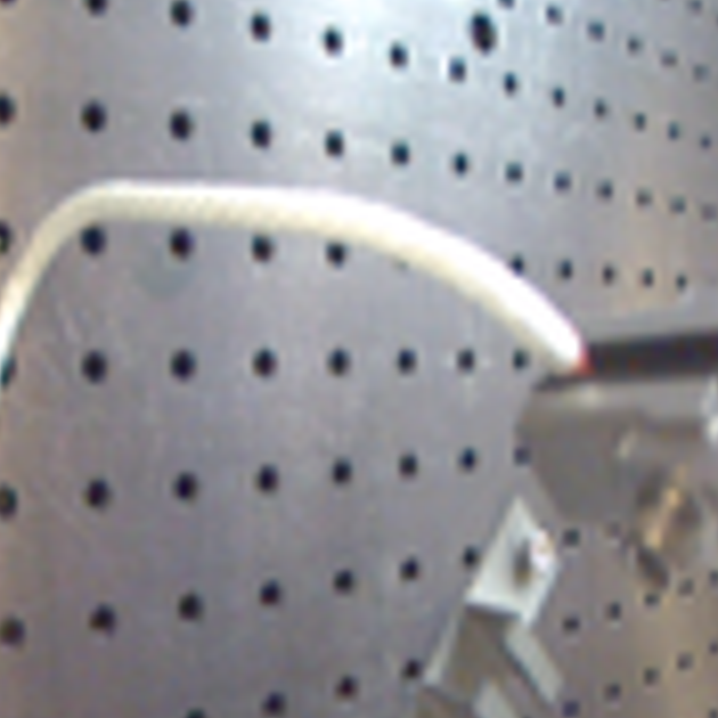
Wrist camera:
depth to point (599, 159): 32.4 cm
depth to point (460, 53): 28.7 cm
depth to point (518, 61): 30.2 cm
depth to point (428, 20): 27.9 cm
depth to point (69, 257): 21.2 cm
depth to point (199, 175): 23.3 cm
